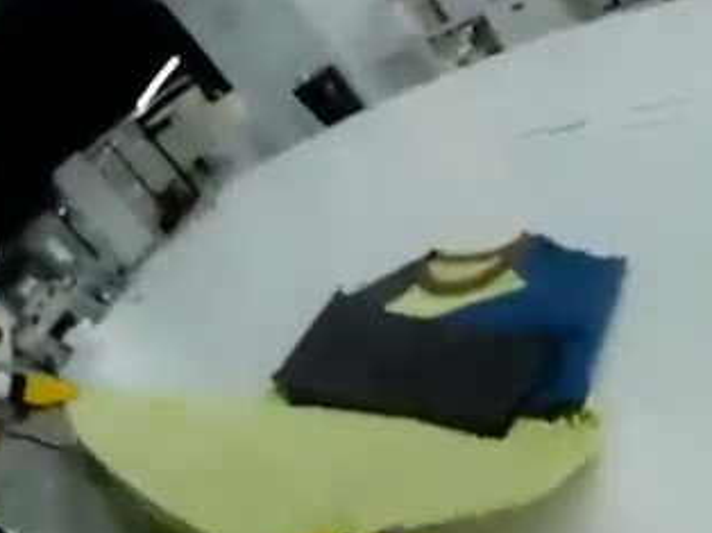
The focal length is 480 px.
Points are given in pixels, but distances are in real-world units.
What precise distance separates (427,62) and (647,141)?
10.670ft

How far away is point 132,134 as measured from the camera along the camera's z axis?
6692 millimetres

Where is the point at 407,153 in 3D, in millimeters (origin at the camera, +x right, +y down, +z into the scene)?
(98, -221, 915)

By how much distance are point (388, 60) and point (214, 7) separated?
1342 mm

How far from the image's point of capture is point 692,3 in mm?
735

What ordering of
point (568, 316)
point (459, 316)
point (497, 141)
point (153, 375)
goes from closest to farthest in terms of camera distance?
point (568, 316) < point (459, 316) < point (497, 141) < point (153, 375)

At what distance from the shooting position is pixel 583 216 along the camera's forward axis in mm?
434

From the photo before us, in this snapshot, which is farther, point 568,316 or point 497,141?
point 497,141

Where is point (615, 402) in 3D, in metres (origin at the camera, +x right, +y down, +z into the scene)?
(0.164, 0.082, 0.263)

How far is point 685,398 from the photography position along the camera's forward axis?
0.23m

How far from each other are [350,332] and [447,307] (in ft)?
0.37

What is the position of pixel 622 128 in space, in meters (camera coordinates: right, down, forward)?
(0.328, -0.182, 0.520)

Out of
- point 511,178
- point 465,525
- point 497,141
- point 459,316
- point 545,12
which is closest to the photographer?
point 465,525

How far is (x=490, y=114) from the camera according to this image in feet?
2.71

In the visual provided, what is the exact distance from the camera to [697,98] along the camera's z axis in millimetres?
467

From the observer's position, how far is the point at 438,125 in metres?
0.95

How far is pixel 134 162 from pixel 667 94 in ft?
24.50

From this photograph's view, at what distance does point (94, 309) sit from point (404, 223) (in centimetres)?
590.5

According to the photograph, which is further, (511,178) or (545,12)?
(545,12)

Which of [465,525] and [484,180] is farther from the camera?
[484,180]

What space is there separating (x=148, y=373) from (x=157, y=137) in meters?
6.94

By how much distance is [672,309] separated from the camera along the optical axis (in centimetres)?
28.6

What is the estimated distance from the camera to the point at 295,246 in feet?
2.87
